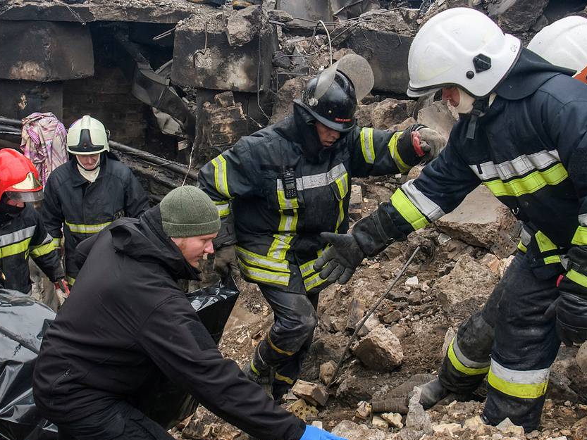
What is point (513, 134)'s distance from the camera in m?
3.05

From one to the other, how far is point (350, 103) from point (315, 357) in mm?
1616

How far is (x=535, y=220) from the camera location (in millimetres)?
3239

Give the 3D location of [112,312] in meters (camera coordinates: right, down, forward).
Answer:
(-0.67, 0.34, 2.98)

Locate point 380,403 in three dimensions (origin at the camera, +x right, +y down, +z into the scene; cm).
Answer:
(42, 89, 396)

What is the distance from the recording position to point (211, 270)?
19.4 feet

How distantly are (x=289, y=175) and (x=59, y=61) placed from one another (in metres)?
3.75

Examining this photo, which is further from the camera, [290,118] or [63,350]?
[290,118]

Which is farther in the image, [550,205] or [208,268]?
[208,268]

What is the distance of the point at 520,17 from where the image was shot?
6.41 m

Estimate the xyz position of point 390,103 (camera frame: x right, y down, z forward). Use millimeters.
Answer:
(775, -937, 6314)

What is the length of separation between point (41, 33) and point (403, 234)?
15.1 feet

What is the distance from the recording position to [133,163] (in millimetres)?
6716

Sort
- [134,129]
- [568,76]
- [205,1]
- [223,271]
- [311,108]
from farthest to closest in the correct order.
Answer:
[134,129] → [205,1] → [223,271] → [311,108] → [568,76]

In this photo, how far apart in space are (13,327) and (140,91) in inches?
160

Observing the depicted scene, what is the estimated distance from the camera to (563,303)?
2886 mm

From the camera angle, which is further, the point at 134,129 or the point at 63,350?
the point at 134,129

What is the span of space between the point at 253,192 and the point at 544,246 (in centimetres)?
159

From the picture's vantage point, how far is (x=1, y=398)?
3.82 metres

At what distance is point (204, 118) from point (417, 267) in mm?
2253

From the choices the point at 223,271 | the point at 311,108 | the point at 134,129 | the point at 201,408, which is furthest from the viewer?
the point at 134,129

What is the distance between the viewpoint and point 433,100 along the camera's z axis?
600 centimetres

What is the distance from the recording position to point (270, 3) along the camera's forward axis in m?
7.82
